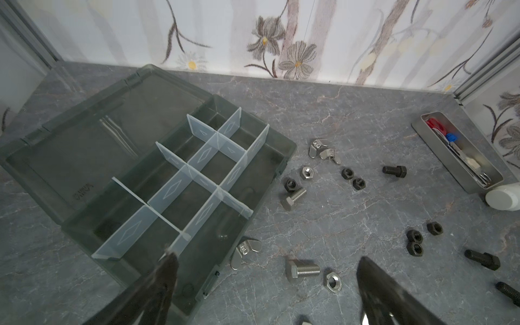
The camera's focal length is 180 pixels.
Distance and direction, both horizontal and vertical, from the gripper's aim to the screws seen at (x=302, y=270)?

right: 5.7 cm; down: 17.2 cm

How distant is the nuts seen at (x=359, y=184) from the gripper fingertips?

approx. 34.1 cm

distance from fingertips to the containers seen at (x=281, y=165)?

approx. 22.7 cm

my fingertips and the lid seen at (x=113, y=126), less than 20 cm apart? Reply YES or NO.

NO

